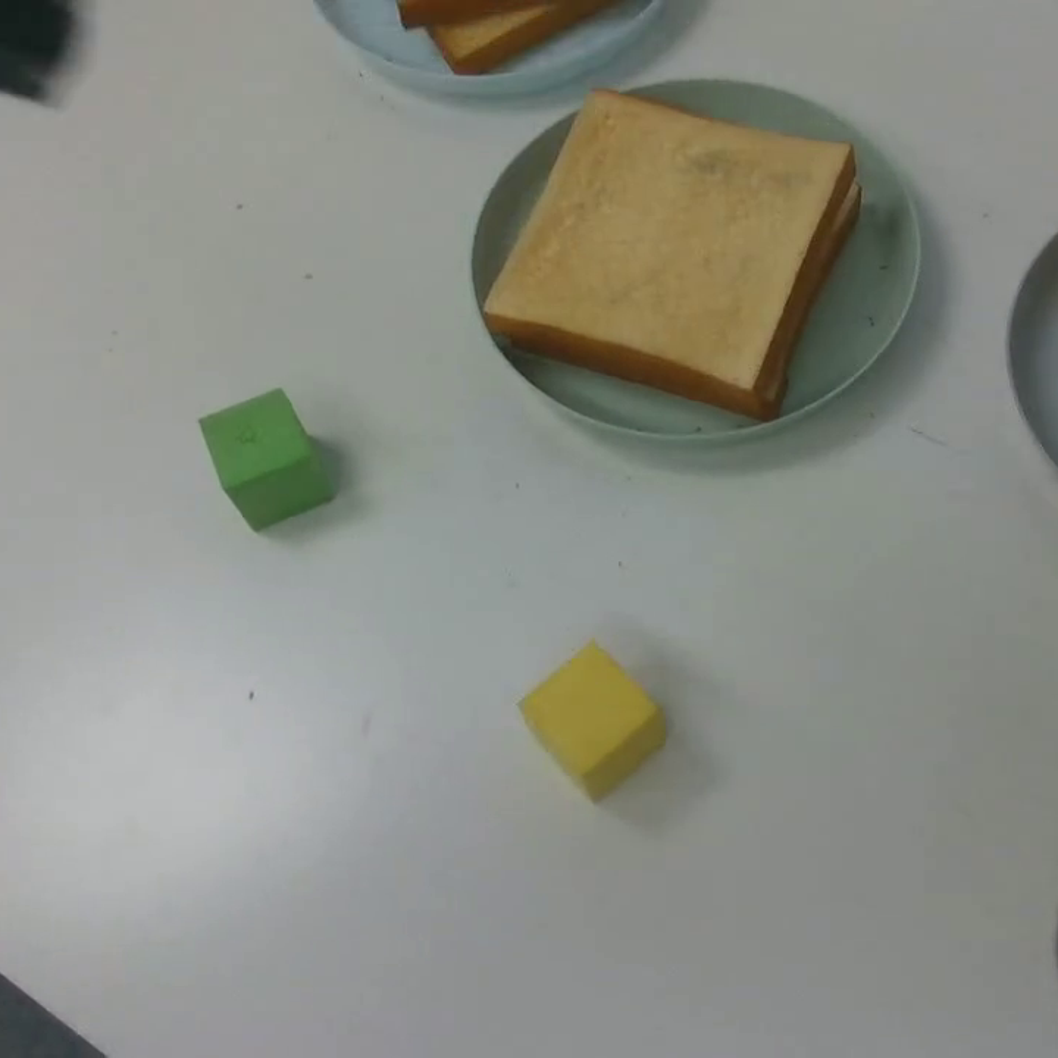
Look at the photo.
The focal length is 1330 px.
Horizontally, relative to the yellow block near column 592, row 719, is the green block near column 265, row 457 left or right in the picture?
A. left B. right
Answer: A. left
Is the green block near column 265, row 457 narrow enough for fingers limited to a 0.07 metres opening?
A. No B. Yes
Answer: B. Yes
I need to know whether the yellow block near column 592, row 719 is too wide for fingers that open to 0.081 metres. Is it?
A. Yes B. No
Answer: B. No
